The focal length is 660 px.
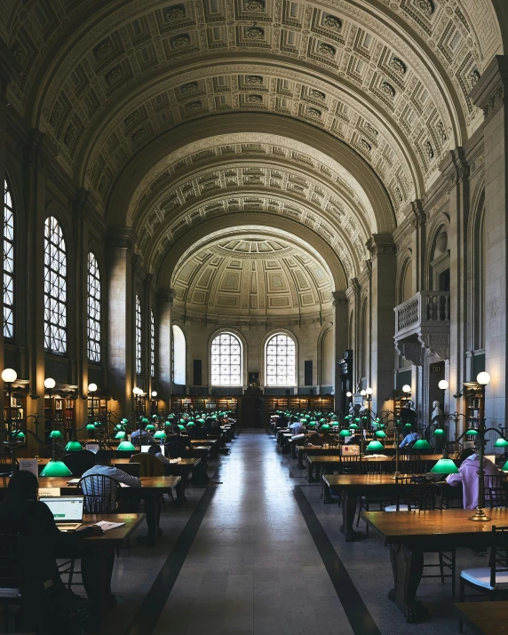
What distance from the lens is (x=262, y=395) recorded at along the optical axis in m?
47.1

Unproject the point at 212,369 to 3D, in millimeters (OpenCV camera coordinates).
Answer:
(-3102, 3936, 49344)

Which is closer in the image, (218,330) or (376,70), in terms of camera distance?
(376,70)

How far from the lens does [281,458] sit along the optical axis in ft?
75.7

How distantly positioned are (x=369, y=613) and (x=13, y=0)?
14952 mm

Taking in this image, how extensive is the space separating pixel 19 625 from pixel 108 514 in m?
2.17

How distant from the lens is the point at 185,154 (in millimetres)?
29453

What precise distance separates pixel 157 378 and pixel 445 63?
25.7 meters

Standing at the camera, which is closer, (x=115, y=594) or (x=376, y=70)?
(x=115, y=594)

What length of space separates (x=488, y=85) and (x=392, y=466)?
28.9 feet

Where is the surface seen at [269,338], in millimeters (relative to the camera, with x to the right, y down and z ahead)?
(1178, 1615, 49781)

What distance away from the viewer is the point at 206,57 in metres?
23.4

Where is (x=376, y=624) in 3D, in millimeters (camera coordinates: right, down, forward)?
(1155, 2907, 6215)

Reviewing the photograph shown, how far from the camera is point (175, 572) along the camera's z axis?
8086 mm

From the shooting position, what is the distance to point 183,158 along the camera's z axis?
29938 millimetres

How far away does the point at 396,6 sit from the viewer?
18781 mm

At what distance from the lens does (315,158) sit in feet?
97.8

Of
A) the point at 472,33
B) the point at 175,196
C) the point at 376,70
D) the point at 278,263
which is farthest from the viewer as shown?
the point at 278,263

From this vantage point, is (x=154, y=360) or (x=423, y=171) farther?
(x=154, y=360)

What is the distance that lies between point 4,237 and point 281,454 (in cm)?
1331

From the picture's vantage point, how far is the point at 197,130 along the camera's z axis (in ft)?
93.1

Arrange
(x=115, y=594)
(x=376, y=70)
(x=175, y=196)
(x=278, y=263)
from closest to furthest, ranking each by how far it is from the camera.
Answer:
1. (x=115, y=594)
2. (x=376, y=70)
3. (x=175, y=196)
4. (x=278, y=263)

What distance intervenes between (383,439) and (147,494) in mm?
10765
